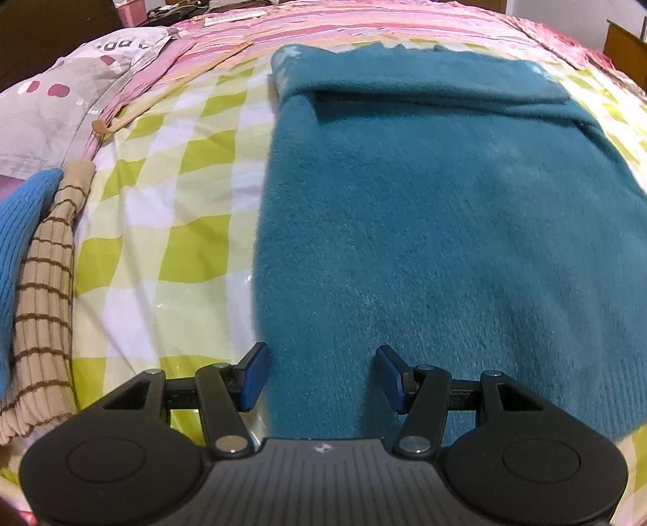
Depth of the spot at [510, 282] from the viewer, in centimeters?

The depth is 16.7 centimeters.

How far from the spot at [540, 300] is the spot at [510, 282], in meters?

About 0.024 meters, straight-line.

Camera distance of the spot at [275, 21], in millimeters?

Somewhere near 657 millimeters.

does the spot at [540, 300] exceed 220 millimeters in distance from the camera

No

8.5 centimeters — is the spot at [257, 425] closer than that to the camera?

No

